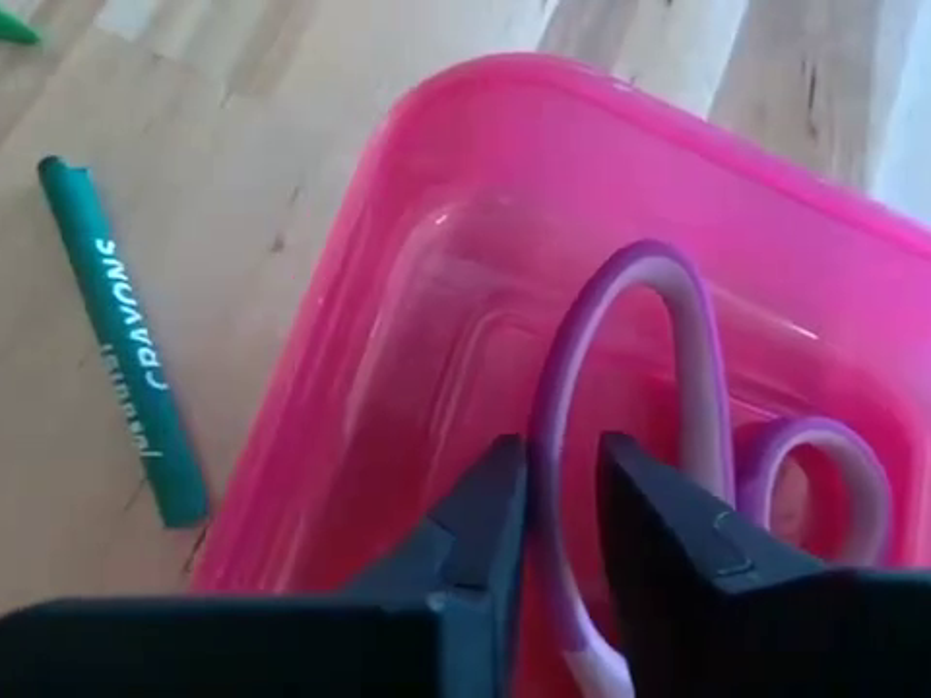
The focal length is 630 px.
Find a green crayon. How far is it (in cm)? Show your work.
Pixel: (123, 340)
Edges: (59, 158), (193, 526)
Apparent size = √((193 - 59)² + (526 - 158)²) = 392 px
Physical size ≈ 7.4 cm
Depth = focal length × physical size / apparent size = 630 × 7.4 / 392 = 11.9 cm
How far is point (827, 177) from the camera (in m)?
0.151
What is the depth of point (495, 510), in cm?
7.5
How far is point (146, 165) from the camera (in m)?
0.126
